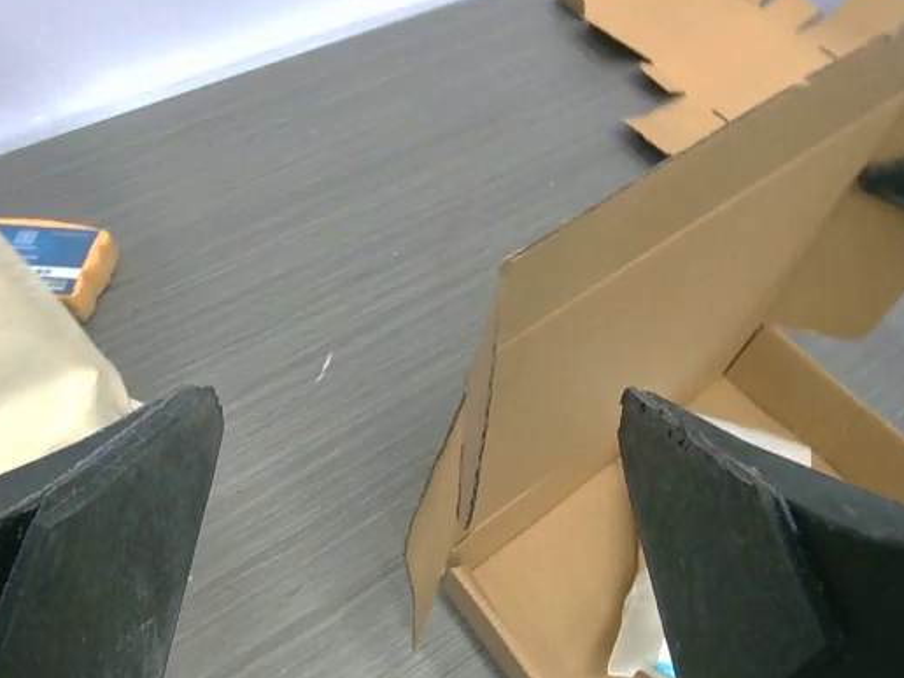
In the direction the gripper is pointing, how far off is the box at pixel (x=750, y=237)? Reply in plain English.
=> The along-axis distance from the fingertips to the box at pixel (x=750, y=237) works out to 136 mm.
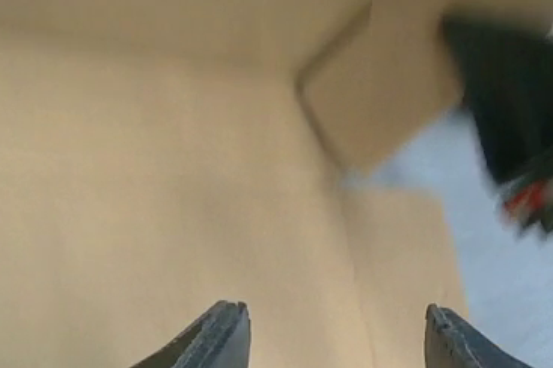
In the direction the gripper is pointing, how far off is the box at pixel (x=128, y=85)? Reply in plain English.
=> The along-axis distance from the fingertips to the box at pixel (x=128, y=85) works out to 150 mm.
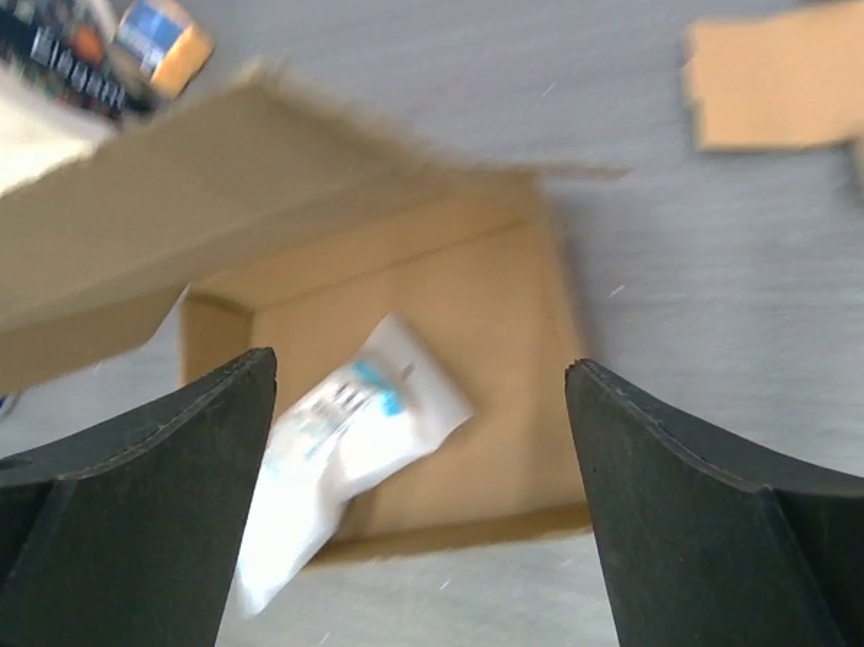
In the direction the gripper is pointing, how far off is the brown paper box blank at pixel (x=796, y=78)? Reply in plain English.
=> The along-axis distance from the fingertips to the brown paper box blank at pixel (x=796, y=78) works out to 221 mm.
